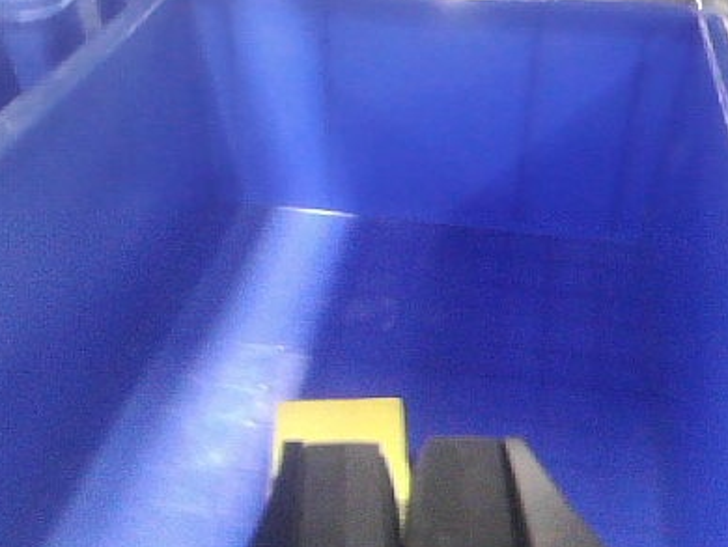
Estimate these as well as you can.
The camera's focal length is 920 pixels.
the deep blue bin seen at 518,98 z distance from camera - 0.582m
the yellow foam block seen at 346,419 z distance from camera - 0.425m
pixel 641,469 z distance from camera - 0.458m
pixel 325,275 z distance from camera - 0.602m
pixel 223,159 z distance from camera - 0.647m
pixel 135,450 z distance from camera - 0.475m
